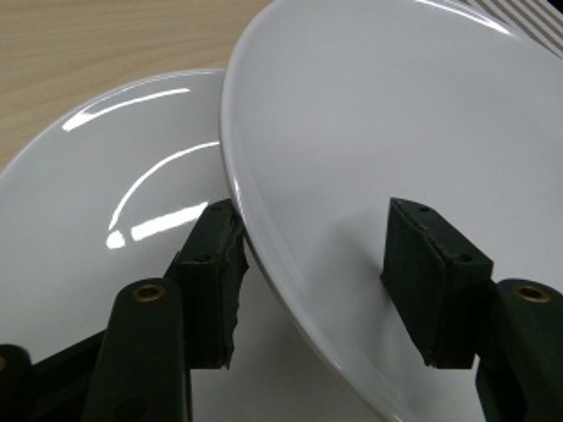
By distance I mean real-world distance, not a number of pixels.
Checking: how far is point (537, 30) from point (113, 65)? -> approx. 38.0 cm
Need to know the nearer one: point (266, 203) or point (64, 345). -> point (266, 203)
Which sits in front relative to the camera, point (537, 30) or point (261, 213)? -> point (261, 213)
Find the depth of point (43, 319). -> approx. 12.3 cm
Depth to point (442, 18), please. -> approx. 17.3 cm
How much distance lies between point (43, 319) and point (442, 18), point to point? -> approx. 20.1 cm
